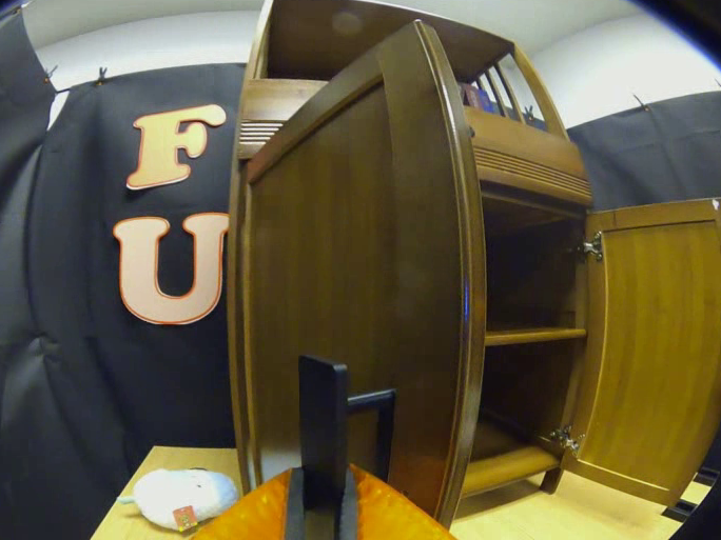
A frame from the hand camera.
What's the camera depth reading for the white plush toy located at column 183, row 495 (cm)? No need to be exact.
About 37 cm.
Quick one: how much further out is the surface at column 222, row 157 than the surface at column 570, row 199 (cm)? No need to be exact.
About 34 cm.
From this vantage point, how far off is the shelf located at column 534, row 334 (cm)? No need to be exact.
About 46 cm.
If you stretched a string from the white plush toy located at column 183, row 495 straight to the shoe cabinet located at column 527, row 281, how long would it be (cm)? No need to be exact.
About 79 cm.
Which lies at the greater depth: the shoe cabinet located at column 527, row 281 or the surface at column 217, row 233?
The surface at column 217, row 233.
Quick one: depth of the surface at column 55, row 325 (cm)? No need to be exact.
About 58 cm.
